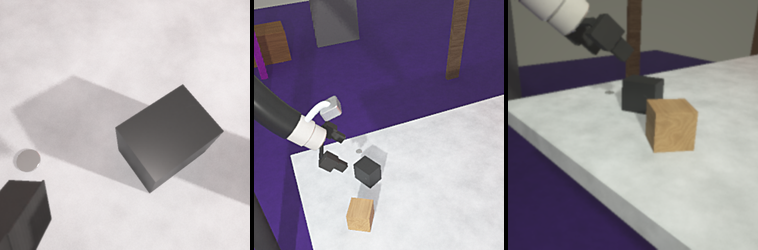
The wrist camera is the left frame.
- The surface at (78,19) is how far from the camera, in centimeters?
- The depth is 26.8 centimeters.
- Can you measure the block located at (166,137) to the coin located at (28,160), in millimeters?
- 113 millimeters or so.
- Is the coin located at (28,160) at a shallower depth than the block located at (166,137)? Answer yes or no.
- No
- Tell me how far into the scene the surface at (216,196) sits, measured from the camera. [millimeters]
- About 201 millimeters from the camera.
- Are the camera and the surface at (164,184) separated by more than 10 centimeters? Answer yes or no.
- Yes
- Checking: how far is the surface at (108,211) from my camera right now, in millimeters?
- Estimated at 199 millimeters.
